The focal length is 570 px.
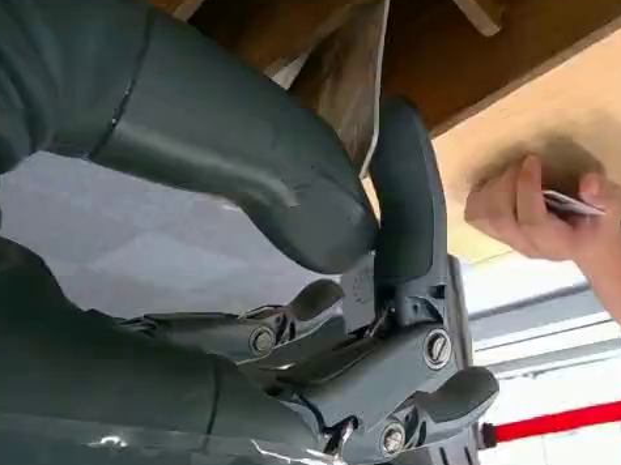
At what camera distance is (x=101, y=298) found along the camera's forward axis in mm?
2753

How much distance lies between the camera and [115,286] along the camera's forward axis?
8.609 ft

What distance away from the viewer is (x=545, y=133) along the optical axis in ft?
1.259

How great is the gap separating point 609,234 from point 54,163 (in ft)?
5.398

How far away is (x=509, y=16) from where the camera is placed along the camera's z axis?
130 millimetres

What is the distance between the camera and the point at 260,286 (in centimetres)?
270.7

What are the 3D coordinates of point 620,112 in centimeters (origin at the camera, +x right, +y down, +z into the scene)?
(21.1, -8.2, 36.0)

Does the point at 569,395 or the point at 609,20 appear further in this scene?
the point at 569,395

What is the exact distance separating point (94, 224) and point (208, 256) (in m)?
0.461

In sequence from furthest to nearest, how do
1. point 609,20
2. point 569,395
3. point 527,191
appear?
1. point 569,395
2. point 527,191
3. point 609,20

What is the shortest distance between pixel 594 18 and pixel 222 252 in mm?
2272

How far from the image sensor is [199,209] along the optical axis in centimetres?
201.0

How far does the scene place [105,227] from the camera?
2.108m

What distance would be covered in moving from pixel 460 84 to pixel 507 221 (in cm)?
29.2

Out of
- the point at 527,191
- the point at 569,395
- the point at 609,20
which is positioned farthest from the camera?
the point at 569,395

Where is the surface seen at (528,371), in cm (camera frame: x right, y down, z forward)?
(142.7, 91.4, 352.3)

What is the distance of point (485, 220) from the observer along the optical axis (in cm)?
42.0

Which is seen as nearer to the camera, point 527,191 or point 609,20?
point 609,20

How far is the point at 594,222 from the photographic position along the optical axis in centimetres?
42.5

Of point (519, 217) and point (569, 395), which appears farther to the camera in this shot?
point (569, 395)

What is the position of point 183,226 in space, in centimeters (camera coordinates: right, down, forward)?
(-44.5, -2.0, 212.7)

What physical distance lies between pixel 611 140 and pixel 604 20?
1.076 feet

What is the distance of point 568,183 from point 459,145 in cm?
12.5
